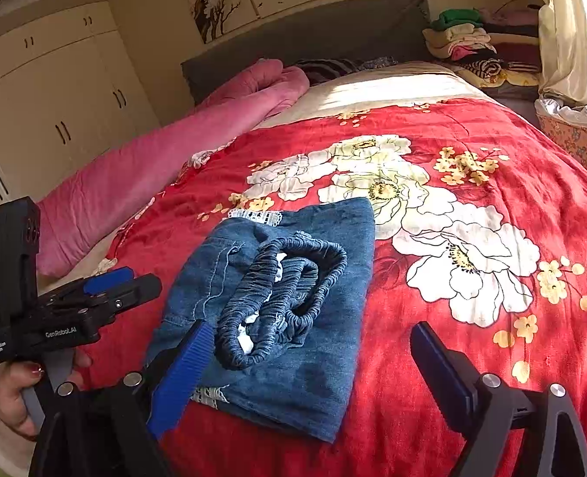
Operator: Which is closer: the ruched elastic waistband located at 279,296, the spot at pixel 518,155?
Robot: The ruched elastic waistband located at 279,296 is in front.
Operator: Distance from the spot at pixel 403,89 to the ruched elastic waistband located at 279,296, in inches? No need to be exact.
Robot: About 36 in.
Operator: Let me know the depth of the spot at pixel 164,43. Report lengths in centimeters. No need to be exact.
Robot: Looks like 199 cm.
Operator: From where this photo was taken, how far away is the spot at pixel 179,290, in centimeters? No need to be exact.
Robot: It's 23 cm away.
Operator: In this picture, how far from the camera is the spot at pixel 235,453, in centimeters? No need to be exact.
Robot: Somewhere near 16 cm.
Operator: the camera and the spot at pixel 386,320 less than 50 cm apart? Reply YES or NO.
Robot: YES
